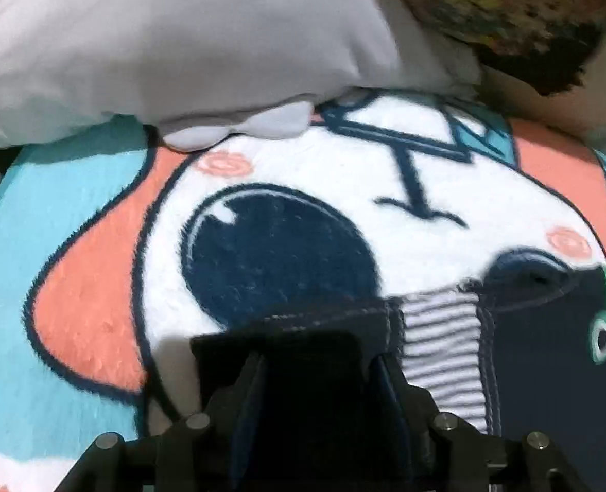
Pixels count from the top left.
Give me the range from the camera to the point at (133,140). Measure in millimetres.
201 millimetres
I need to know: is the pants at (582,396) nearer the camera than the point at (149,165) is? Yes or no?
Yes
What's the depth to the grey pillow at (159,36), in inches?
4.8 inches
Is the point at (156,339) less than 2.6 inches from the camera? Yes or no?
No
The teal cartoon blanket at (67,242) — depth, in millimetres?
159 millimetres
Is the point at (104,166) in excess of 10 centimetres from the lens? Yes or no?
Yes
